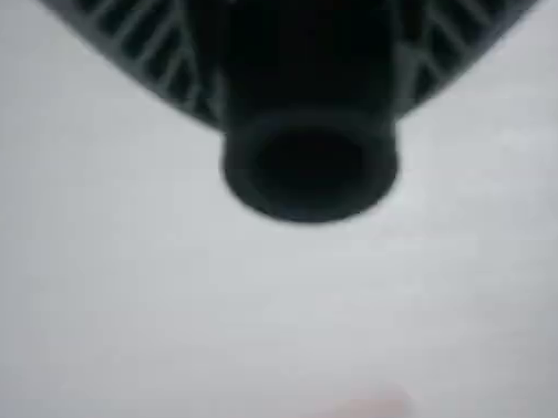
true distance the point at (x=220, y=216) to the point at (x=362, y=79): 0.212 m
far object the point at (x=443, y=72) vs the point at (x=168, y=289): the point at (x=168, y=289)
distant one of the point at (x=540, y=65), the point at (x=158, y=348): the point at (x=158, y=348)
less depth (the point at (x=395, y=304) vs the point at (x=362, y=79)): the point at (x=362, y=79)
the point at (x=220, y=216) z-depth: 0.268 m
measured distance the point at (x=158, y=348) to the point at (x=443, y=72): 0.246 m
